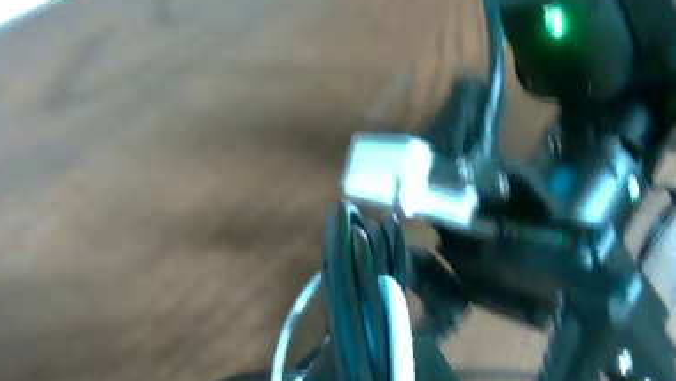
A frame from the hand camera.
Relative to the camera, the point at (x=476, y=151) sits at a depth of 20.5cm.
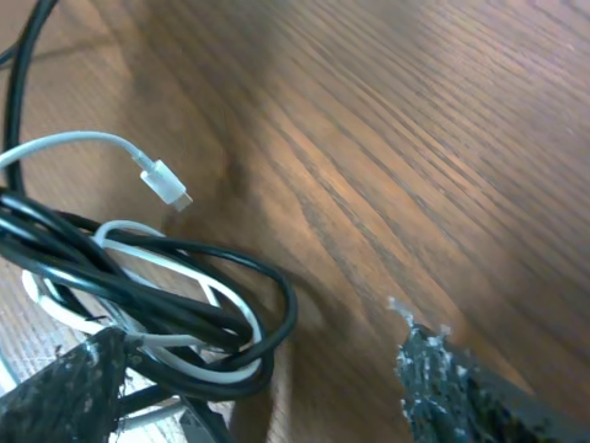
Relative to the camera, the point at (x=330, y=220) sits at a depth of 18.7cm.
